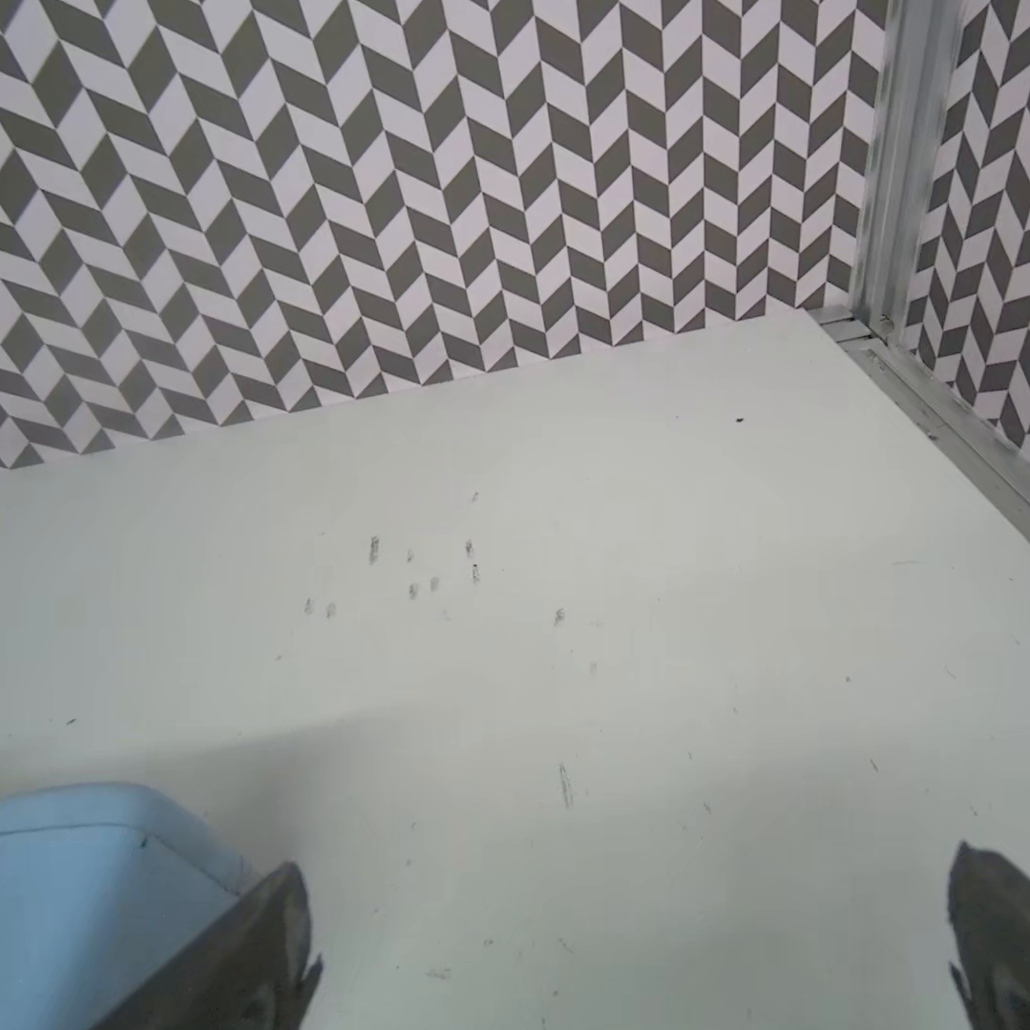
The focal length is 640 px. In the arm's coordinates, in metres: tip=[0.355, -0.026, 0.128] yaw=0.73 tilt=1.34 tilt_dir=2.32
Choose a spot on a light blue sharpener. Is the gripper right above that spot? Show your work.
Light blue sharpener: pixel (44, 915)
Spot straight below the gripper: below the picture
Offset right in the picture ≈ -0.126 m
Offset up in the picture ≈ 0.015 m
Picture right, in the arm's axes = (cos(yaw), sin(yaw)) = (cos(0.73), sin(0.73)) = (0.745, 0.667)
Picture up, in the arm's axes = (-sin(yaw), cos(yaw)) = (-0.667, 0.745)
Move = offset right × picture right + offset up × picture up = -0.126 × (0.745, 0.667) + 0.015 × (-0.667, 0.745) = (-0.104, -0.073) m
Goal = tip + move = (0.355, -0.026) + (-0.104, -0.073) = (0.251, -0.099) m
Length of the move = √((-0.104)² + (-0.073)²) = 0.127 m
Lined up (within 0.02 m)? 0.127 ≥ 0.02, so no
